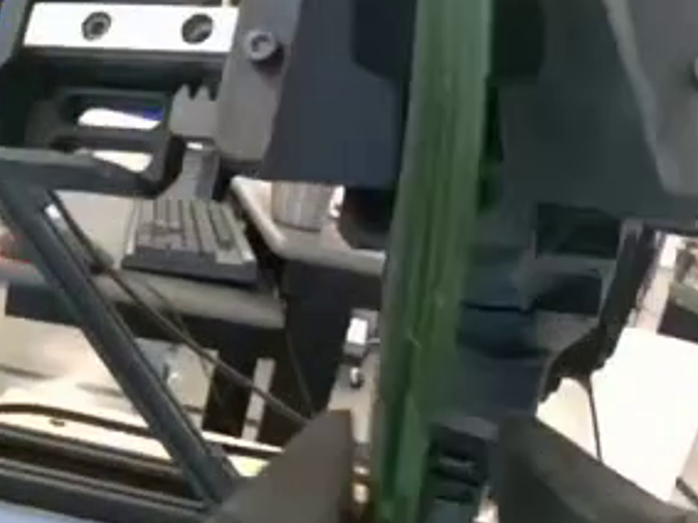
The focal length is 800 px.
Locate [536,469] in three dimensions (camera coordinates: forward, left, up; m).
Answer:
(0.084, -0.020, -0.022)

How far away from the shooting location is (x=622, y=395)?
2.822m

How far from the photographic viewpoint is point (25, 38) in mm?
149

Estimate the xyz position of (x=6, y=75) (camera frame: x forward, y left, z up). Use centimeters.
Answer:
(14.9, 6.3, 3.4)

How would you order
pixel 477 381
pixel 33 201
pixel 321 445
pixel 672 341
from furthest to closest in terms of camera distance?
pixel 672 341 → pixel 33 201 → pixel 477 381 → pixel 321 445

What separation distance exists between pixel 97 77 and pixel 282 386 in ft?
2.549

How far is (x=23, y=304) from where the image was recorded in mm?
812

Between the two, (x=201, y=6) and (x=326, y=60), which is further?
(x=201, y=6)

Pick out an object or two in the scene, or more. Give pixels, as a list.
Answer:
- green stem [410,287]

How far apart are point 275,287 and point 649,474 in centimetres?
240.0

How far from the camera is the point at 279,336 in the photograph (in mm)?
883

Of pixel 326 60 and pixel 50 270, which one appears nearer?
pixel 326 60

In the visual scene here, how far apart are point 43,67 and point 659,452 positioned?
119.57 inches

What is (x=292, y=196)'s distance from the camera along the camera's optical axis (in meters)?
0.993

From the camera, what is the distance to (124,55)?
148mm

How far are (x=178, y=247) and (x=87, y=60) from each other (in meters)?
0.806

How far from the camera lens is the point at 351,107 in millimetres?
119

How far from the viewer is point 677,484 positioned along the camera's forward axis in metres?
3.136
